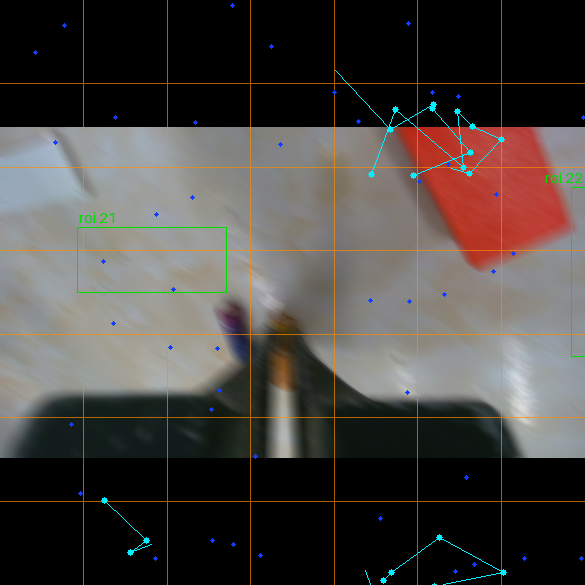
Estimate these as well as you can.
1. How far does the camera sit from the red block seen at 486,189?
~7.8 cm.
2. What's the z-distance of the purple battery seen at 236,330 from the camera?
~14.9 cm.
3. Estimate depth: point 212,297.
~15.2 cm.
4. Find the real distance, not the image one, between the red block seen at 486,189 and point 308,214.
~6.1 cm.
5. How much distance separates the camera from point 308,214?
~11.9 cm.
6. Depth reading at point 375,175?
~10.6 cm.
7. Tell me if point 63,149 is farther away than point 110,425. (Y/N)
Y.
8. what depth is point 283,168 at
~11.2 cm.
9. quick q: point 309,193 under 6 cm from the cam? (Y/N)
N.
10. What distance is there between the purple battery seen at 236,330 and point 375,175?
~9.4 cm.
